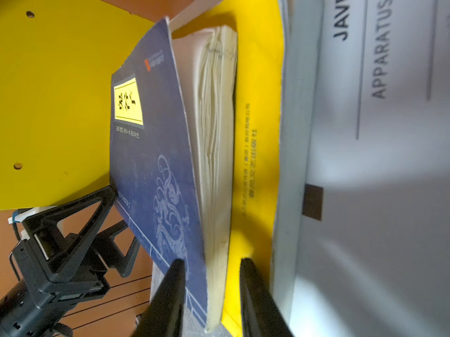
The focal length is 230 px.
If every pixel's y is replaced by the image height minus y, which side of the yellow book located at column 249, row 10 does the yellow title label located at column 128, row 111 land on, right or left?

Left.

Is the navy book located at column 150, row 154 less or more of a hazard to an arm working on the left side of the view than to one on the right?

More.

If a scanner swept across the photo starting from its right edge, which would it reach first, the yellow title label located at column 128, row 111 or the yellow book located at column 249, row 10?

The yellow book.

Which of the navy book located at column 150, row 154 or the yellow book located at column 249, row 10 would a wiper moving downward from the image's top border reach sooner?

The yellow book.

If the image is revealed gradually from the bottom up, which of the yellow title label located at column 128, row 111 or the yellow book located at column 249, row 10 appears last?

The yellow book.

